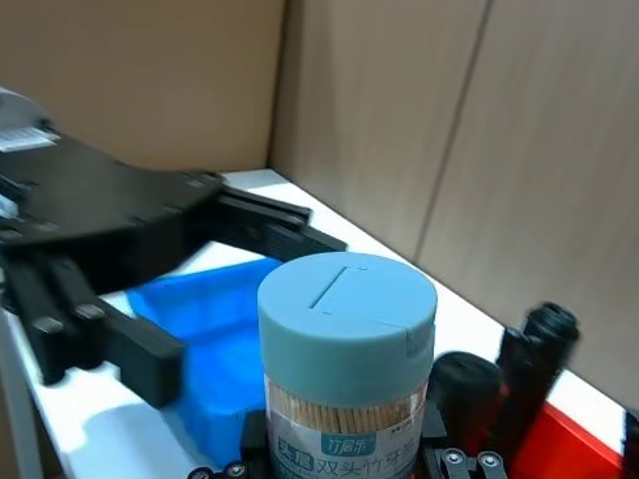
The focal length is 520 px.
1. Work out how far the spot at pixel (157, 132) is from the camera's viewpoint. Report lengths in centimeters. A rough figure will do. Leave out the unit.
82
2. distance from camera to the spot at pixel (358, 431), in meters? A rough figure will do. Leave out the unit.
0.12
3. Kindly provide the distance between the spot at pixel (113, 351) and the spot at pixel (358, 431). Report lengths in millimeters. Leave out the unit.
68
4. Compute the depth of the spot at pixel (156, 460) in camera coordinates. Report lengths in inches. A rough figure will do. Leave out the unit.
15
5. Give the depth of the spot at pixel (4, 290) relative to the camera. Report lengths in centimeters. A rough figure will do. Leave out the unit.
15
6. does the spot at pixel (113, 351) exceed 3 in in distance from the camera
yep
